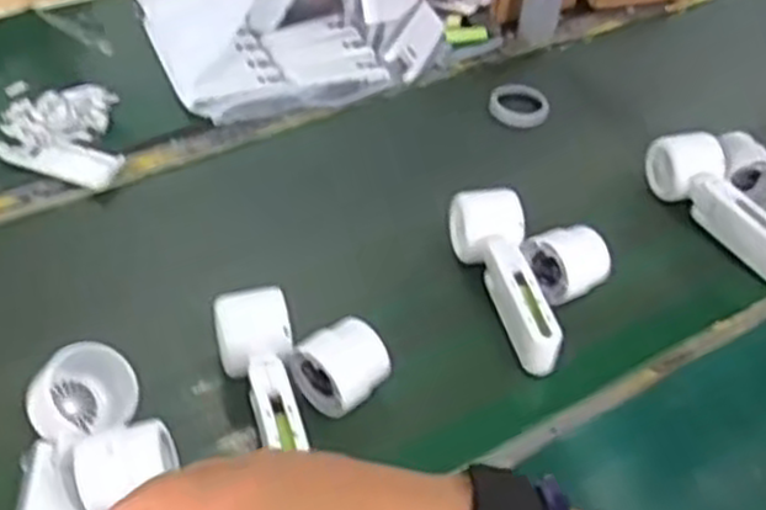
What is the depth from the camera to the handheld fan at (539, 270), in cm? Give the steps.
Edges: (452, 198), (554, 370)
Real size across the line of sight: about 15.5 cm
Size in the image = sqrt((554 - 452)^2 + (370 - 198)^2) = 200 px
Focal length: about 900 px
Depth = focal length * real size / size in the image = 900 * 15.5 / 200 = 69.8 cm
